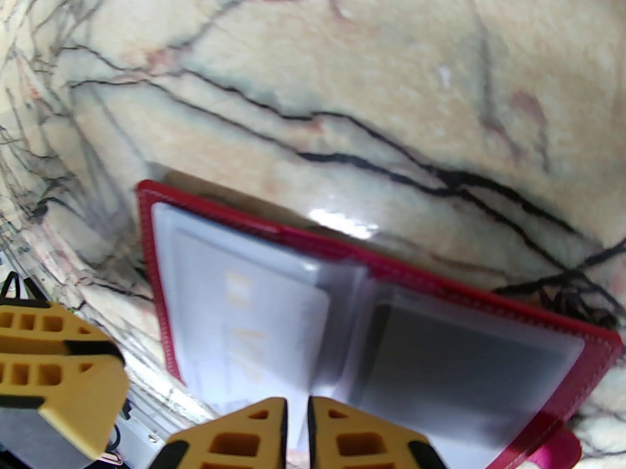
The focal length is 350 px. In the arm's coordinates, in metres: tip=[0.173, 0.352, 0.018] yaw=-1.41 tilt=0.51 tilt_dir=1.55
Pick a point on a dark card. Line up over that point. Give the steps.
Dark card: at (458, 357)
Spot straight below the gripper: (316, 373)
Offset right in the image ~ 0.036 m
Offset up in the image ~ 0.018 m
Image right, in the arm's axes = (cos(yaw), sin(yaw)) = (cos(-1.41), sin(-1.41)) = (0.160, -0.987)
Image up, in the arm's axes = (-sin(yaw), cos(yaw)) = (0.987, 0.160)
Move = offset right * image right + offset up * image up = 0.036 * (0.160, -0.987) + 0.018 * (0.987, 0.160) = (0.024, -0.033) m
Target = tip + move = (0.173, 0.352) + (0.024, -0.033) = (0.197, 0.319) m
Distance to move = sqrt(0.024**2 + (-0.033)**2) = 0.041 m
Already lined up (within 0.02 m)? 0.041 >= 0.02, so no
